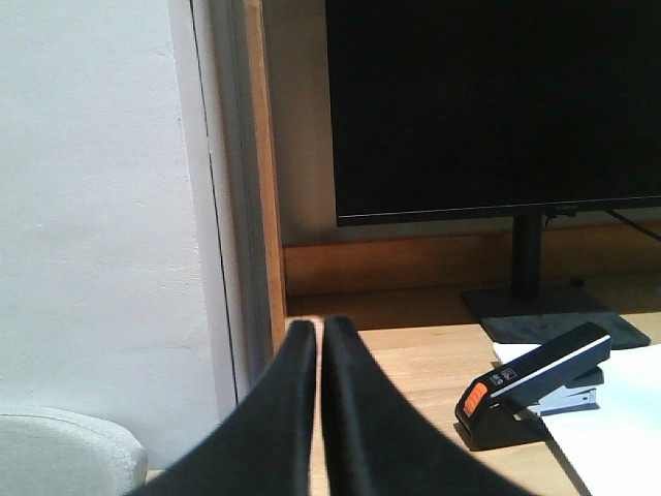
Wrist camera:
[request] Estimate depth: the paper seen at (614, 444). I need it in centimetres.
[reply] The depth is 42.9 centimetres.
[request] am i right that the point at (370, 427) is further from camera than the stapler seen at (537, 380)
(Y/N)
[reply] N
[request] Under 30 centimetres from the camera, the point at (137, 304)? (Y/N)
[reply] N
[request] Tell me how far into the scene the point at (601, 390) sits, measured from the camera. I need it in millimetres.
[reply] That's 509 millimetres.
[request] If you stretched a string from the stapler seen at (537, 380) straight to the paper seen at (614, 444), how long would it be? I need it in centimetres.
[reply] I'd say 7.8 centimetres.
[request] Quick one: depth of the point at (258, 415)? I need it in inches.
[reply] I'd say 3.0 inches.
